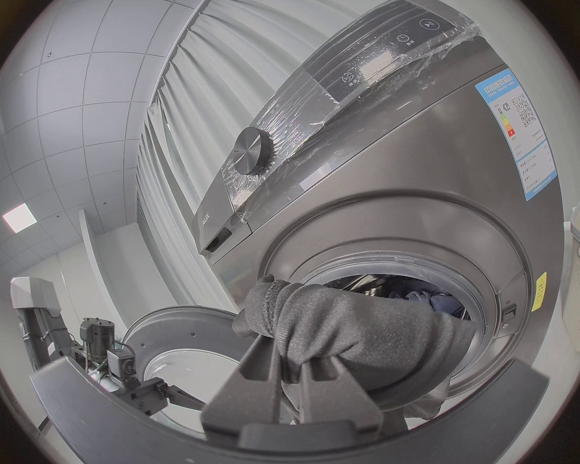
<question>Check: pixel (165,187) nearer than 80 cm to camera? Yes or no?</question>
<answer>no</answer>
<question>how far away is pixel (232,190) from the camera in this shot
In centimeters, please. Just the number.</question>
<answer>22.9</answer>
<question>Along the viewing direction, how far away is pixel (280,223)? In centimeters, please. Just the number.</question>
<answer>20.5</answer>
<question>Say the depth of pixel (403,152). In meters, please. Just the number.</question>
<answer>0.112</answer>
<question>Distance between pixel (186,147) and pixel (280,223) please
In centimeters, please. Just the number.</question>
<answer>140.9</answer>
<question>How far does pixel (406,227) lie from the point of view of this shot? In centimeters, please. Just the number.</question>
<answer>13.9</answer>
